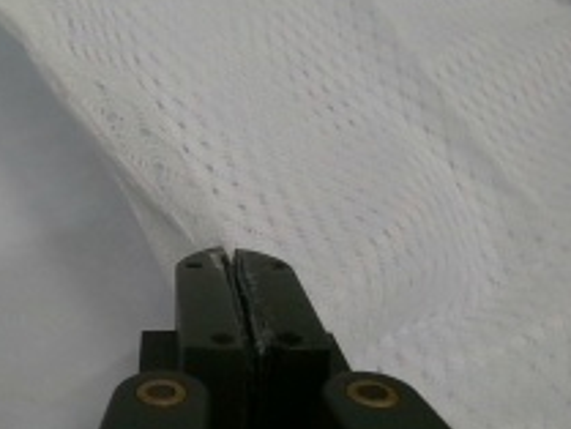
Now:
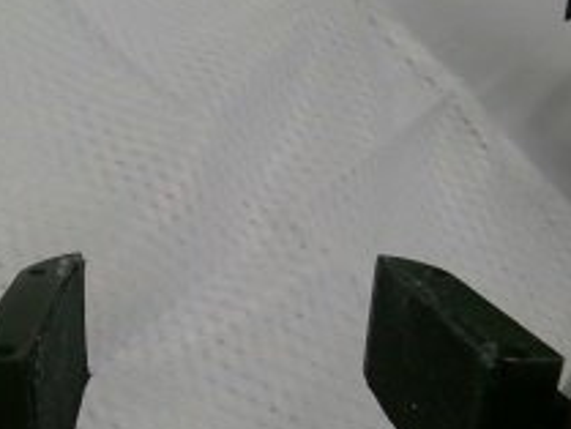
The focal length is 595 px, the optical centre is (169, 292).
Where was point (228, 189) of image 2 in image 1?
[416, 165]
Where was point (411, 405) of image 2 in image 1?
on the gripper
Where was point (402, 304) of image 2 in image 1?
on the gripper
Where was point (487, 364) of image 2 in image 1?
on the gripper
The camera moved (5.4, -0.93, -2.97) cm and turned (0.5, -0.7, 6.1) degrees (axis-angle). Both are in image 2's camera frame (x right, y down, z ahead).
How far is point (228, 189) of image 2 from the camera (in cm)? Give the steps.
Match in image 1: (416, 165)
Lens distortion: small
Without the rotation = (416, 165) rotated by (-0.5, 0.7, -6.1) degrees = (409, 144)
Disparity in x = 409 − 228 = 181 px
Pixels from centre = 409 − 169 = 240 px
Depth = (focal length × move right − pixels from centre × move ahead) / disparity = (595 × 5.4 − 240 × (-2.97)) / 181 = (3213 − (-712.8)) / 181 = 3925.8 / 181 = 21.7 cm
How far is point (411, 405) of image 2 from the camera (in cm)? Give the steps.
Match in image 1: it moves with the camera, so can't triangulate
Depth by eye ≈ 9.2 cm
